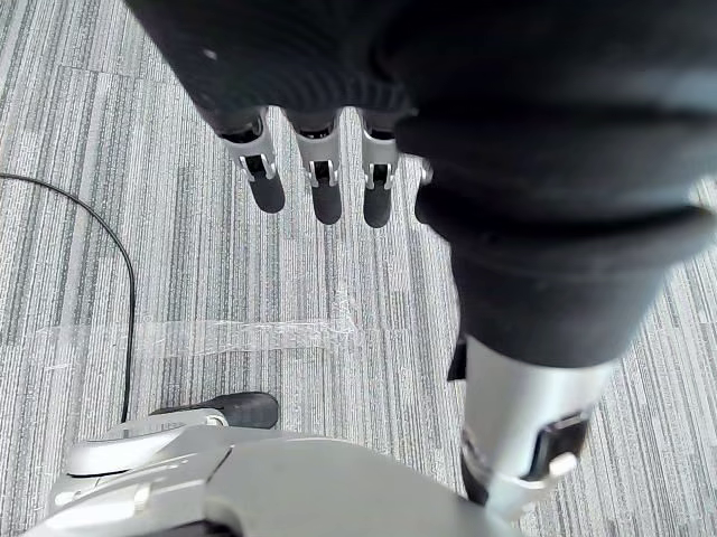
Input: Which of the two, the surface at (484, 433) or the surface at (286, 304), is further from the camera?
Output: The surface at (286, 304)
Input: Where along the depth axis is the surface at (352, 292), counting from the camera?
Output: Approximately 64.4 cm
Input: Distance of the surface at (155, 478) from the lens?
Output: Approximately 10.6 cm
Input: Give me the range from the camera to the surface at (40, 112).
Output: Approximately 56.4 cm
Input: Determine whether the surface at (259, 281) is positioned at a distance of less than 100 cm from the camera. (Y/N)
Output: Y
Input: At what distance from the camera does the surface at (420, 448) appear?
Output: Approximately 60.9 cm
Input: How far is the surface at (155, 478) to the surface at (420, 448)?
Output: Approximately 58.1 cm
